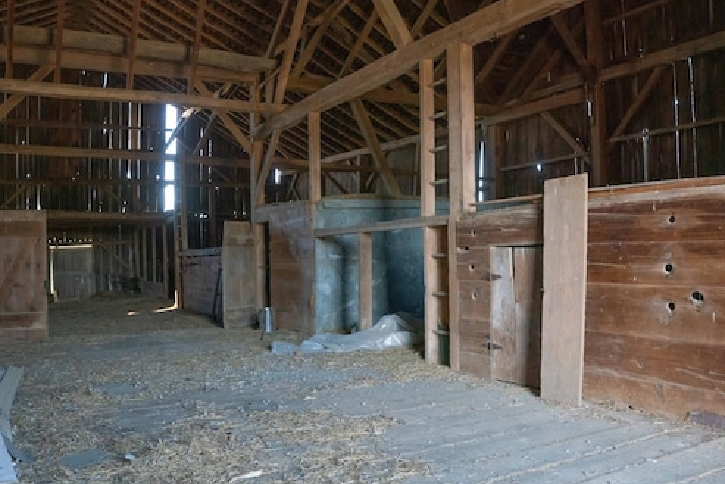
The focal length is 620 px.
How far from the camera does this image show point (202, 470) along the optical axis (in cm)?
312

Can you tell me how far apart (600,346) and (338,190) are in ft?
38.5

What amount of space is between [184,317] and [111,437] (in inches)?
329

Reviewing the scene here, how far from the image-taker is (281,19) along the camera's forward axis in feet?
30.1

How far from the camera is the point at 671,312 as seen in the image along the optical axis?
3925 millimetres

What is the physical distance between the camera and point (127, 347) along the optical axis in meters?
7.98

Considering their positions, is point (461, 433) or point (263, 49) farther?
point (263, 49)

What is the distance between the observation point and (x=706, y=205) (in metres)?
3.75

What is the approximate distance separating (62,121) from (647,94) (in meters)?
15.3

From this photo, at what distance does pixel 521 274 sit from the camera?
5.17 m

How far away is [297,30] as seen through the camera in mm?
8744

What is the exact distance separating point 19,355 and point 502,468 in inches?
251

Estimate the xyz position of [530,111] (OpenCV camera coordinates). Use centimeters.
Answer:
(281, -219, 1033)

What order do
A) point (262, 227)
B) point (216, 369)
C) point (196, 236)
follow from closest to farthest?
point (216, 369) → point (262, 227) → point (196, 236)

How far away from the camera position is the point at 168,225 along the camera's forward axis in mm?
17935

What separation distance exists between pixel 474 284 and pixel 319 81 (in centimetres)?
570

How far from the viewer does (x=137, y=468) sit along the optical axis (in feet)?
10.3

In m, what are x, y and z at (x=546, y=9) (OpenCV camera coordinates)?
(1.45, -1.83, 4.87)

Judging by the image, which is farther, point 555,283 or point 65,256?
point 65,256

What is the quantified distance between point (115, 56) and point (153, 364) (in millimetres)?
5318

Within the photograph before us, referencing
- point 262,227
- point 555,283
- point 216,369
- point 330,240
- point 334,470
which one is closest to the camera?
point 334,470

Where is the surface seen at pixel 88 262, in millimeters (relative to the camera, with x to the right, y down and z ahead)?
(-8550, 653, 19692)

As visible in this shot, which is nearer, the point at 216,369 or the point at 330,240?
the point at 216,369
